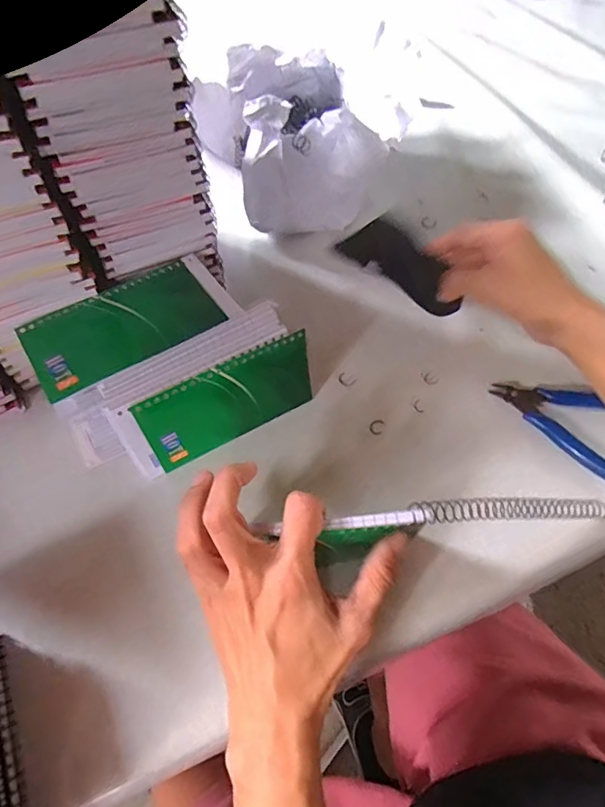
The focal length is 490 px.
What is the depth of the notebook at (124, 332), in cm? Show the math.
Edges: (32, 367), (206, 284)
Physical size ~ 14.0 cm
Apparent size = sqrt((206 - 32)**2 + (367 - 284)**2) = 193 px
Depth = focal length * physical size / apparent size = 490 * 14.0 / 193 = 35.5 cm
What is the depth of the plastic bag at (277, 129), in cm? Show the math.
Edges: (232, 47), (344, 230)
Physical size ~ 22.0 cm
Apparent size = sqrt((344 - 232)**2 + (230 - 47)**2) = 215 px
Depth = focal length * physical size / apparent size = 490 * 22.0 / 215 = 50.1 cm
